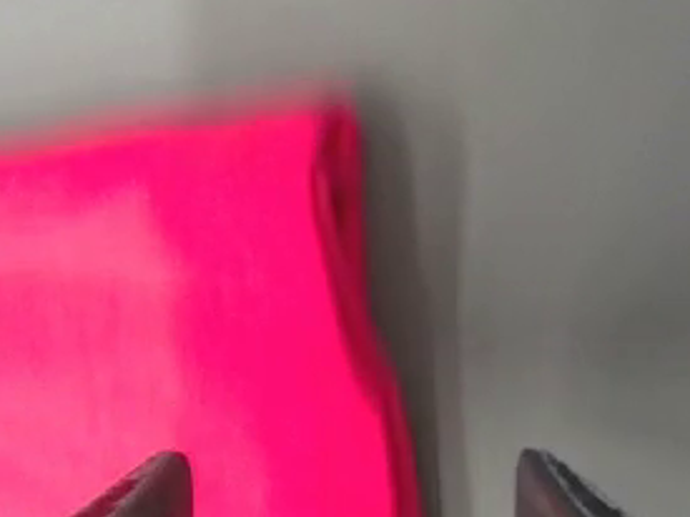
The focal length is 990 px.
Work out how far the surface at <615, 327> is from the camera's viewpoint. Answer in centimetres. Approximately 15.1 centimetres.
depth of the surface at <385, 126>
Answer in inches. Approximately 6.4 inches.
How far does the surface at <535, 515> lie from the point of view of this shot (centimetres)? Approximately 13.3 centimetres.
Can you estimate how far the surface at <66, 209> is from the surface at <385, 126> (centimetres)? Approximately 6.7 centimetres.
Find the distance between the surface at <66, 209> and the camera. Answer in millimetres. Approximately 190 millimetres.
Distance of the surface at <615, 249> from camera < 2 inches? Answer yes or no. No.
